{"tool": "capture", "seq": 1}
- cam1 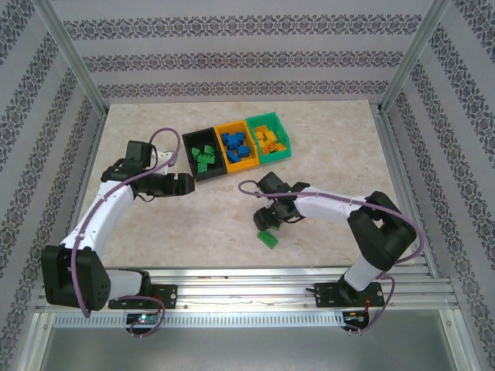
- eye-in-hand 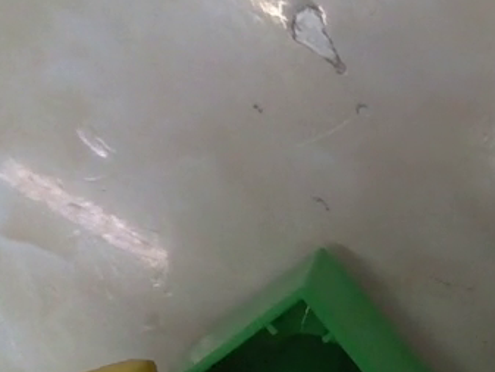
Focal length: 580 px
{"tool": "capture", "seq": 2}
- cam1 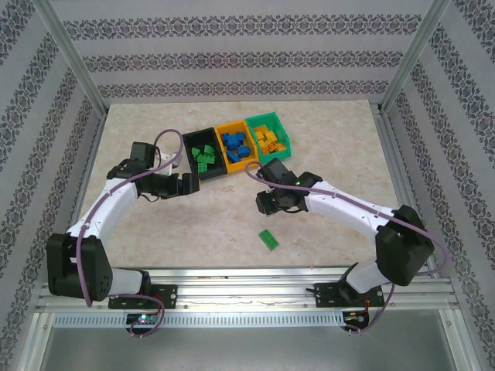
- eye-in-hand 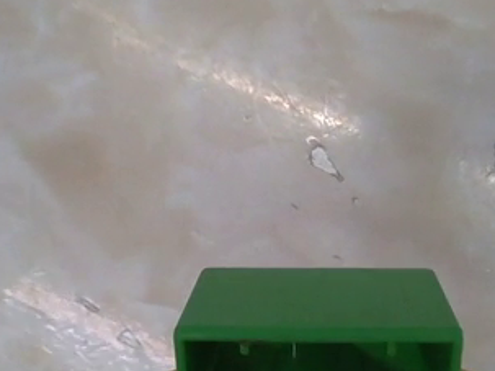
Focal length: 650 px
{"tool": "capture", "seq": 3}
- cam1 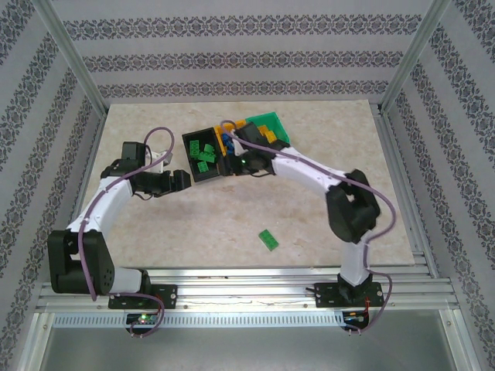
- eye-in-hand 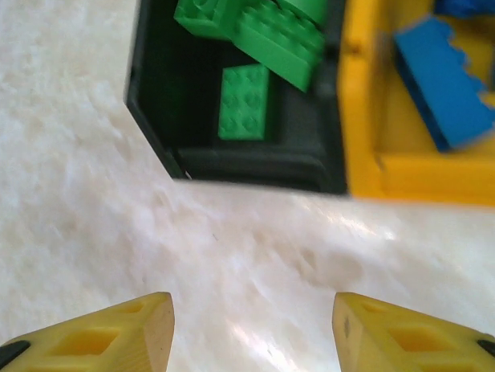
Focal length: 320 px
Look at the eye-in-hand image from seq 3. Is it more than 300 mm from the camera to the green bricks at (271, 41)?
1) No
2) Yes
1)

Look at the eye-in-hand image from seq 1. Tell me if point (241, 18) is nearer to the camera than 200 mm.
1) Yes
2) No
1)

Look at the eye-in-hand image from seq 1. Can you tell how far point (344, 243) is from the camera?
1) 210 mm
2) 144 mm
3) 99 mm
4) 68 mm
3)

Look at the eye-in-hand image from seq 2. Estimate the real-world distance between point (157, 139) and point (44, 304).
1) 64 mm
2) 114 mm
1)

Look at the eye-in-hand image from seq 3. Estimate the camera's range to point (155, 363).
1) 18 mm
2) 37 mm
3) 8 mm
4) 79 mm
4)

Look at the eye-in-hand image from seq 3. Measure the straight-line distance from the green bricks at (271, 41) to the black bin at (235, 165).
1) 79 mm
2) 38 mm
1)

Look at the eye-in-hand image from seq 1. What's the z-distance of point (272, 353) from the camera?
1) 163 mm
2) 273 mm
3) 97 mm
3)

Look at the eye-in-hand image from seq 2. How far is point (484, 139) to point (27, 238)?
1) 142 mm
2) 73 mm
1)

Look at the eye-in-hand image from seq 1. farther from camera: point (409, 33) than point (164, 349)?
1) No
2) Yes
1)

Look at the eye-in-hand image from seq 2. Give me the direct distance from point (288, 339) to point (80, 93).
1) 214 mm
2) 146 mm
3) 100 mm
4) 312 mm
2)

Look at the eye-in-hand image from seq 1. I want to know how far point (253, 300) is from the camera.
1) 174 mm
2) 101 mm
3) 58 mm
2)

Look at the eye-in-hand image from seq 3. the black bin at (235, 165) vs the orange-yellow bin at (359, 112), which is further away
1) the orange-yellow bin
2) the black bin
2)

